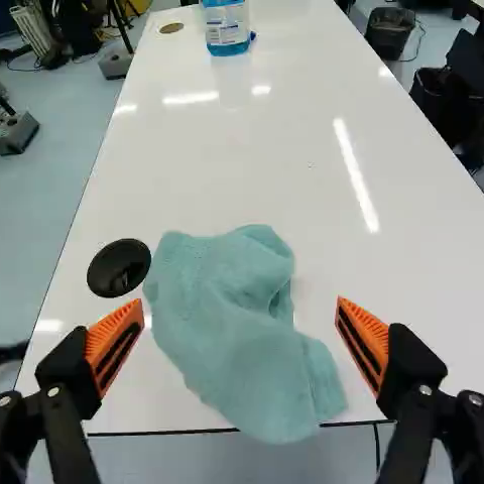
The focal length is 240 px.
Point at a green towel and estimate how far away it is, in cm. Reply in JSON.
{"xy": [228, 328], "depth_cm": 21.8}
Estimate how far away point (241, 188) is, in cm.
37.1
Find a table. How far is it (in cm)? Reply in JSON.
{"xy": [228, 162], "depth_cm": 40.3}
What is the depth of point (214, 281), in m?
0.245
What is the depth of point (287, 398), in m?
0.196
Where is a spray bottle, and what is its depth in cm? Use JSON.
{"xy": [228, 28], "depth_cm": 54.9}
